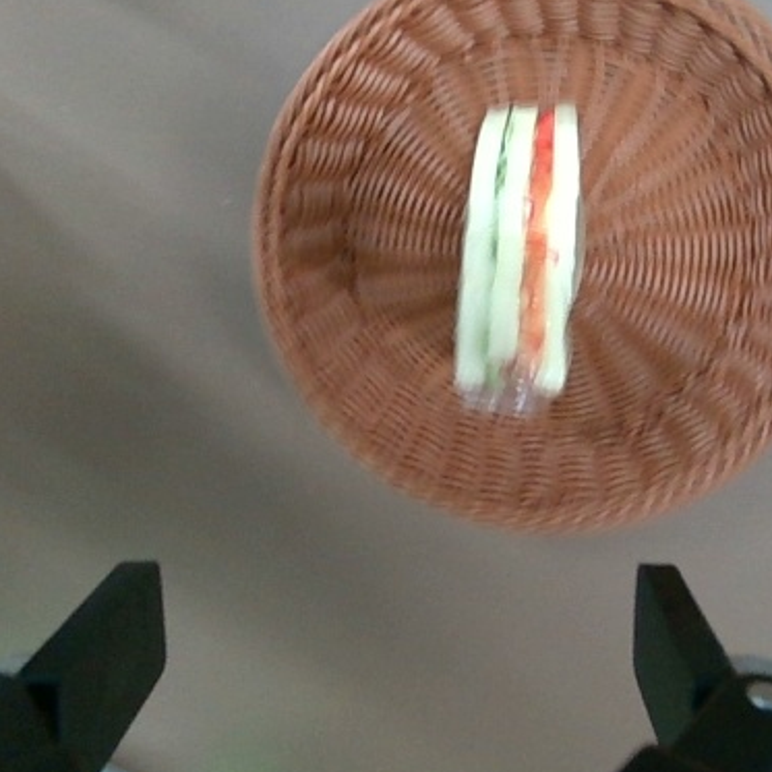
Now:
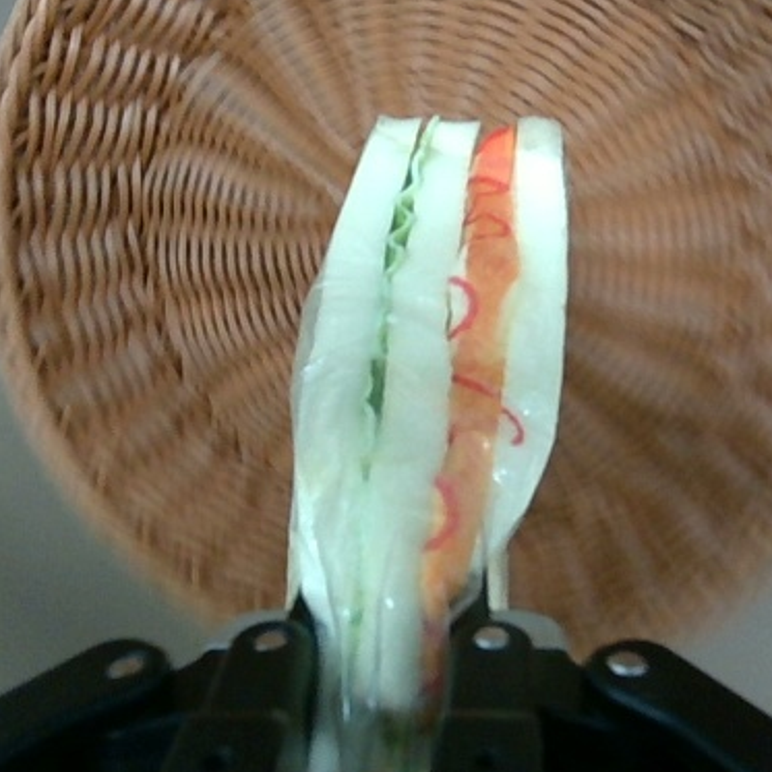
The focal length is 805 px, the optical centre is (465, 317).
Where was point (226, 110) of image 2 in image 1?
[412, 148]
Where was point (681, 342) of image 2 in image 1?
[702, 316]
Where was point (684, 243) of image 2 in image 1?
[709, 254]
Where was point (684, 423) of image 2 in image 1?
[699, 367]
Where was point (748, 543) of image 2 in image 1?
[735, 442]
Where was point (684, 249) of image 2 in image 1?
[709, 258]
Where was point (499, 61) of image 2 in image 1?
[600, 130]
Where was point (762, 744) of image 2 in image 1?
on the gripper
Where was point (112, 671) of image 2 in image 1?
on the gripper
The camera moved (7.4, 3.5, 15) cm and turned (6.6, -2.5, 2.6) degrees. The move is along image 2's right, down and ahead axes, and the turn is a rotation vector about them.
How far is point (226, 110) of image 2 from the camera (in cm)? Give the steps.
In image 1: (412, 148)
Lens distortion: small
Without the rotation = (412, 148) rotated by (-6.6, 2.5, -2.6) degrees = (442, 245)
Parallax in x = 442 - 226 = 216 px
Pixels from centre = 442 - 465 = -23 px
Depth = (focal length * move right - pixels from centre * move ahead) / parallax = (805 * 7.4 - (-23) * 15) / 216 = (5957 - (-345)) / 216 = 6302 / 216 = 29.2 cm
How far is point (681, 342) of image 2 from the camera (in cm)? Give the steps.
In image 1: (702, 316)
Lens distortion: small
Without the rotation = (702, 316) rotated by (-6.6, 2.5, -2.6) degrees = (744, 398)
Parallax in x = 744 - 681 = 63 px
Pixels from centre = 744 - 465 = 279 px
Depth = (focal length * move right - pixels from centre * move ahead) / parallax = (805 * 7.4 - 279 * 15) / 63 = (5957 - 4185) / 63 = 1772 / 63 = 28.1 cm
